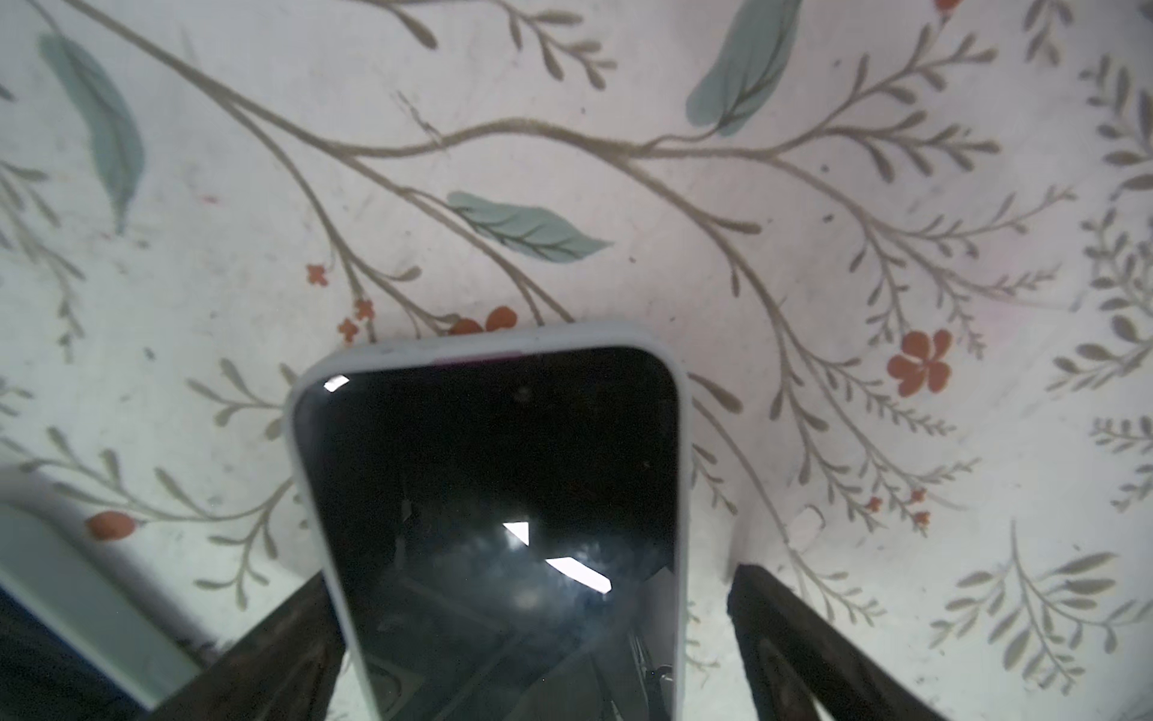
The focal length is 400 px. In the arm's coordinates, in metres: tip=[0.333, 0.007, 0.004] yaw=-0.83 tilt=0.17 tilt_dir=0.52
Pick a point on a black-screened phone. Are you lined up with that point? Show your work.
Black-screened phone: pixel (487, 499)
Going straight down, the gripper lands at: (538, 591)
Offset right in the picture: about -0.010 m
Offset up in the picture: about 0.027 m
Picture right, in the arm's axes = (cos(yaw), sin(yaw)) = (cos(-0.83), sin(-0.83)) = (0.675, -0.738)
Picture up, in the arm's axes = (-sin(yaw), cos(yaw)) = (0.738, 0.675)
Move = offset right * picture right + offset up * picture up = -0.010 * (0.675, -0.738) + 0.027 * (0.738, 0.675) = (0.013, 0.026) m
Target = tip + move = (0.333, 0.007) + (0.013, 0.026) = (0.346, 0.033) m
Length of the move = sqrt(0.013^2 + 0.026^2) = 0.029 m
Lined up (within 0.02 m)? 0.029 >= 0.02, so no
